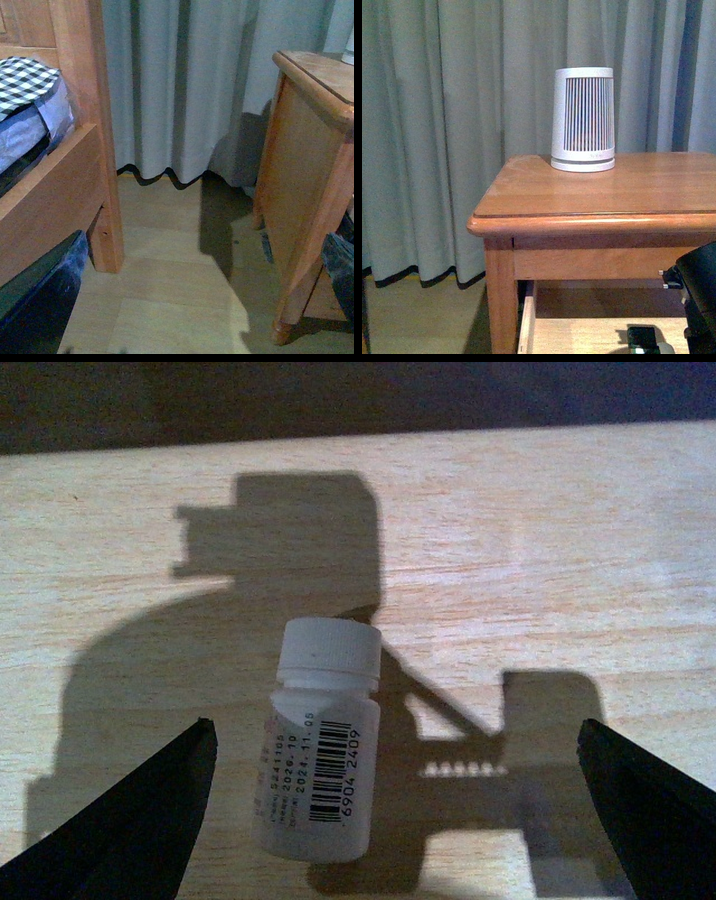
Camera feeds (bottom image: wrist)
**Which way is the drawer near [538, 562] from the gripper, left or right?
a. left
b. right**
b

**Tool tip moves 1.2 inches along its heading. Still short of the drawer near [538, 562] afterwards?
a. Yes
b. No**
a

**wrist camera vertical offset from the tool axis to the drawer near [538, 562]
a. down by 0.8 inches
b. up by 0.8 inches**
b

